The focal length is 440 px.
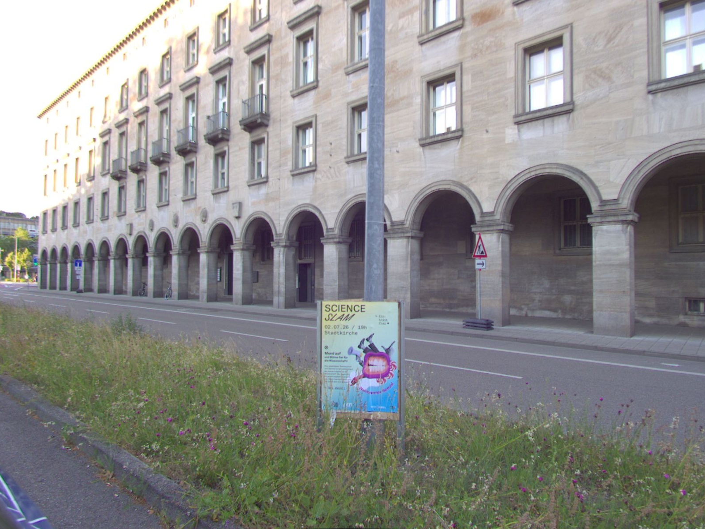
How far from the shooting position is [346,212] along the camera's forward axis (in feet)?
62.5

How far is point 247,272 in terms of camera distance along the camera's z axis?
24.3 metres

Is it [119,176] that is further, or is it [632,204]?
[119,176]

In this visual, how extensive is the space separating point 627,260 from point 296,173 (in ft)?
46.9

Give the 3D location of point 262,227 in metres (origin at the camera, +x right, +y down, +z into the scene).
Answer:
(-5.90, -2.32, 28.60)

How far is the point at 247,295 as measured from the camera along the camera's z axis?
24255 mm

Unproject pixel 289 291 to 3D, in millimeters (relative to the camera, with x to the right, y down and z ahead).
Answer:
(-3121, 1283, 21859)

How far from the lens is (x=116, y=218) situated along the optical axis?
35.8 meters

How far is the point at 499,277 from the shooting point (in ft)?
47.4

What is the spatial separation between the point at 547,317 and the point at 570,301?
1009 millimetres

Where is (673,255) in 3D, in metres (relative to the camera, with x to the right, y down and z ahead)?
(10.35, -0.28, 14.21)

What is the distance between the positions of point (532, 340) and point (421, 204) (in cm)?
675

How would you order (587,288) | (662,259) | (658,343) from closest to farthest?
(658,343) < (662,259) < (587,288)

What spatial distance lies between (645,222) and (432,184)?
23.4 ft

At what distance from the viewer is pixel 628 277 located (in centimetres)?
1204

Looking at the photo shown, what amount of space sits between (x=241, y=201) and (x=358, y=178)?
28.1ft

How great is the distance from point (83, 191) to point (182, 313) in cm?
2820

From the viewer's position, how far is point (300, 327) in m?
15.3

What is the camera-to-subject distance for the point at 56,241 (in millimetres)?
46812

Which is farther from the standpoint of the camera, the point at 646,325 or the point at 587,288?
the point at 587,288

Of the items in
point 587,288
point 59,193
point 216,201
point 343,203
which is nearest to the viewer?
point 587,288

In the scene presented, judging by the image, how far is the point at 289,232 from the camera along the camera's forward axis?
21.9 meters

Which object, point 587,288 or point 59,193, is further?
point 59,193
